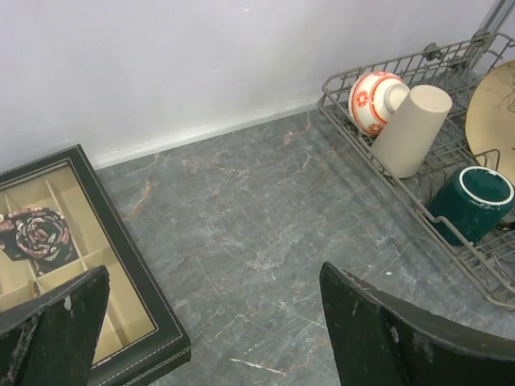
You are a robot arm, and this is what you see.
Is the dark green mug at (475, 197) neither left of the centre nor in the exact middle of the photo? yes
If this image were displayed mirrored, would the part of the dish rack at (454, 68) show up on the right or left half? left
